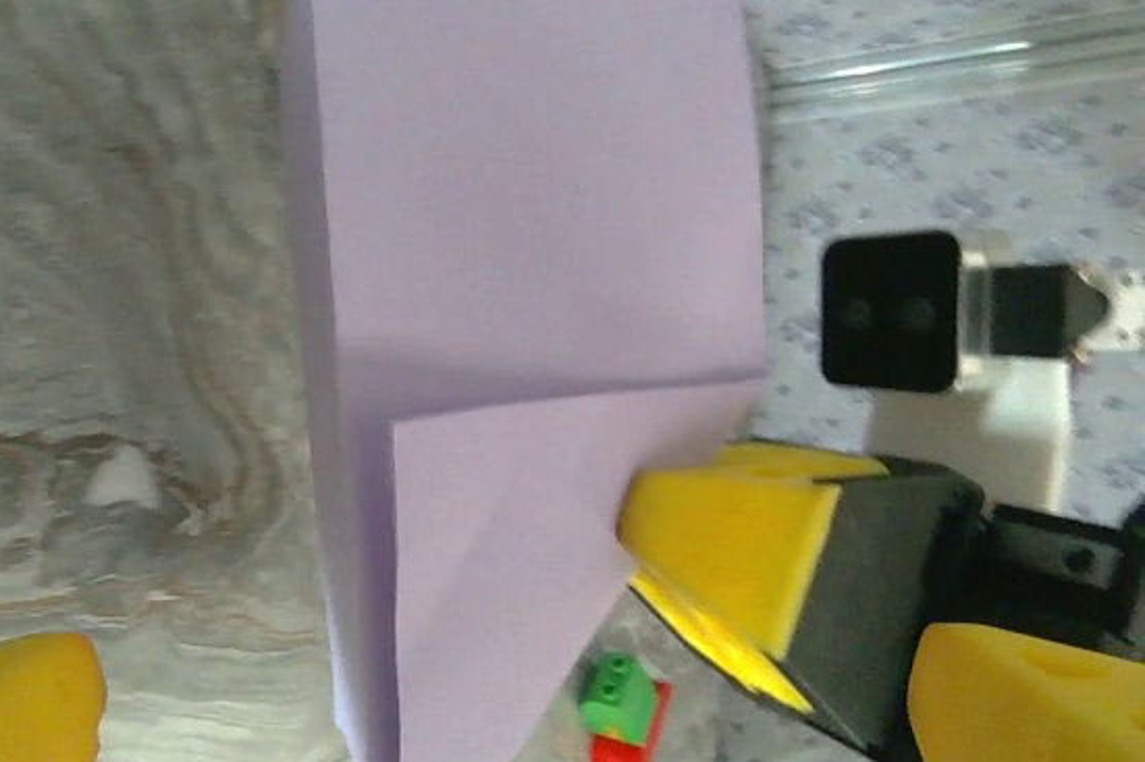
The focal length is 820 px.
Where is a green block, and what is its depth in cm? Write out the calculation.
Pixel: (616, 704)
Endpoints: (608, 735), (633, 660)
Size in pixels = sqrt((633 - 608)^2 + (735 - 660)^2) = 79 px
Real size ≈ 4.7 cm
Distance = focal length * real size / size in pixels = 820 * 4.7 / 79 = 48.8 cm
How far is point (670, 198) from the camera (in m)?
0.167
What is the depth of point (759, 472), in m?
0.167
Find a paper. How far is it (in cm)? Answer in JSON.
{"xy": [518, 127], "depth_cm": 15.4}
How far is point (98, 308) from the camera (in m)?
0.222
